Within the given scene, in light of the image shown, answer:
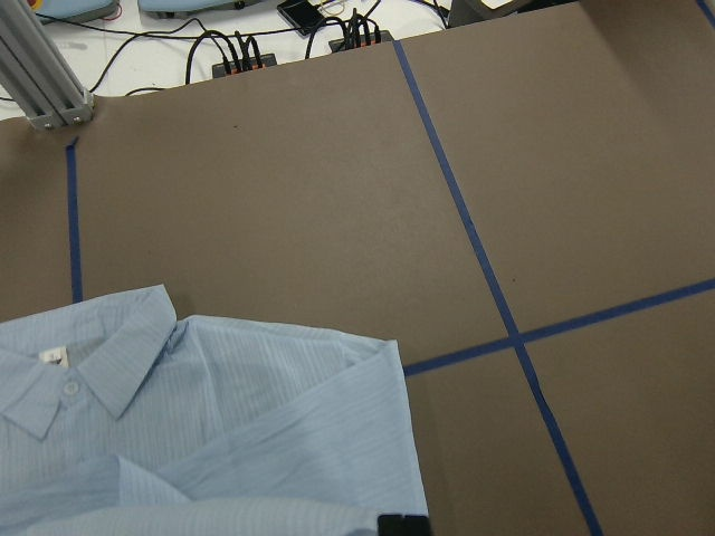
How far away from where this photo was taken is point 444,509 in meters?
0.424

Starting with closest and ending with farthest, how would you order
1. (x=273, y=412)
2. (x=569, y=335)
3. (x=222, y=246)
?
(x=273, y=412)
(x=569, y=335)
(x=222, y=246)

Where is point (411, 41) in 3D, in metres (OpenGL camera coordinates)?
(0.066, 0.282, -0.648)

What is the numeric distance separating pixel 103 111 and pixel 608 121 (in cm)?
58.7

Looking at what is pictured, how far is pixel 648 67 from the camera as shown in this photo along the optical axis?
2.057 feet

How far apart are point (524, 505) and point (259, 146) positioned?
44.4cm

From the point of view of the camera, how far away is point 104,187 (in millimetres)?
564

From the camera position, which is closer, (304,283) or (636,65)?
(304,283)

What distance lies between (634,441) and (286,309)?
33.1cm

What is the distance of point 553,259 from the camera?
0.520m

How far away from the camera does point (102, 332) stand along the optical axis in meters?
0.492

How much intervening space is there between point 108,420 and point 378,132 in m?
0.401

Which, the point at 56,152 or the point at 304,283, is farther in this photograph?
the point at 56,152

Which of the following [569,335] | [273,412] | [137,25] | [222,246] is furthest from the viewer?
[137,25]

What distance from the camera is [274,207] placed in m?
0.551

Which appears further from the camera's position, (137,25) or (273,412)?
(137,25)

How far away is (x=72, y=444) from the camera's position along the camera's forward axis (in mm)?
444

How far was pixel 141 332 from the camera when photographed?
49.0 centimetres

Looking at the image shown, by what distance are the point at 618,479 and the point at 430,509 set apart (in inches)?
6.28

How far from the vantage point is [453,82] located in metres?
0.620

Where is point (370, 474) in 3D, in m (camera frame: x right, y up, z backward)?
(0.010, -0.173, -0.430)

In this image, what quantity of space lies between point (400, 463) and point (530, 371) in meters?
0.146

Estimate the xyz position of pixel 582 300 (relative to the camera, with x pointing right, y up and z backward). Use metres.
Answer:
(0.217, -0.034, -0.501)
